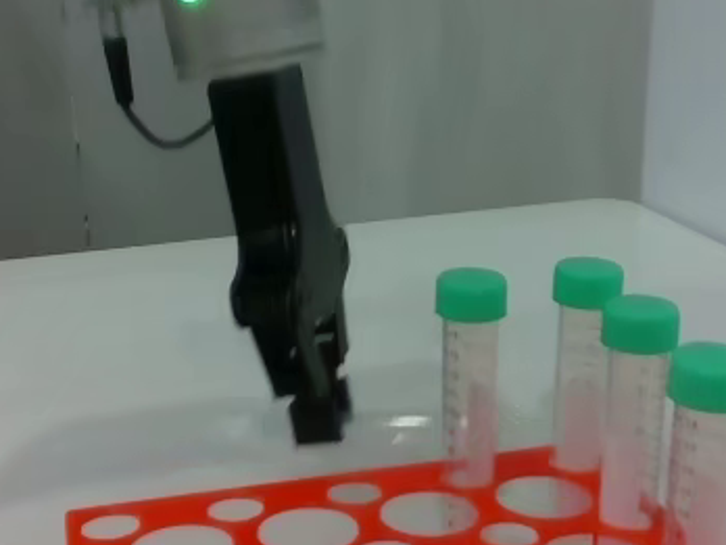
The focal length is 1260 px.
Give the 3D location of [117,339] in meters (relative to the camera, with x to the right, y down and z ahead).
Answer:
(-0.130, 0.035, 0.671)

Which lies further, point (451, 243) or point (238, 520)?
point (451, 243)

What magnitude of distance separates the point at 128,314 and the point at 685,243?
37.6 centimetres

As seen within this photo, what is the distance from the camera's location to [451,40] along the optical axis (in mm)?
1498

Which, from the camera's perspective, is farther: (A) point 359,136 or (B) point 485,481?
(A) point 359,136

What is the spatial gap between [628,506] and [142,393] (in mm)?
299

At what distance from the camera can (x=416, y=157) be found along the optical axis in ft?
5.34

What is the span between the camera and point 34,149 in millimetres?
1917

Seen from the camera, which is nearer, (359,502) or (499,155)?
(359,502)

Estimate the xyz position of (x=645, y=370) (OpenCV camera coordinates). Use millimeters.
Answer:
(80, 28, 355)

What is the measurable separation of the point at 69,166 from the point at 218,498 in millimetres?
1617

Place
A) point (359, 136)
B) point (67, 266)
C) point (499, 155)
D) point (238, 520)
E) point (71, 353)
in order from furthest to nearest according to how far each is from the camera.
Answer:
point (359, 136) → point (499, 155) → point (67, 266) → point (71, 353) → point (238, 520)

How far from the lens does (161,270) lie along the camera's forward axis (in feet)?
2.57

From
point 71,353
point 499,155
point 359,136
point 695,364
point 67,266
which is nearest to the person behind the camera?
point 695,364

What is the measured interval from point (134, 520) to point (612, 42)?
91.5 cm

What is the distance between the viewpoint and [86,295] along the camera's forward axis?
73.8 cm

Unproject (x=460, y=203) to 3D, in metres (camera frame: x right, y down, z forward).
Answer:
(0.118, -0.084, 1.533)

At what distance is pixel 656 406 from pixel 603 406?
0.088ft

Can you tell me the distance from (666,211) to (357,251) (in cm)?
23.5

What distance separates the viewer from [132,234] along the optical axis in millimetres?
2002

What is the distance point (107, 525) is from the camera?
382mm

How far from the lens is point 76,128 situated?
193.1 centimetres

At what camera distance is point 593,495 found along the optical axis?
1.273 feet
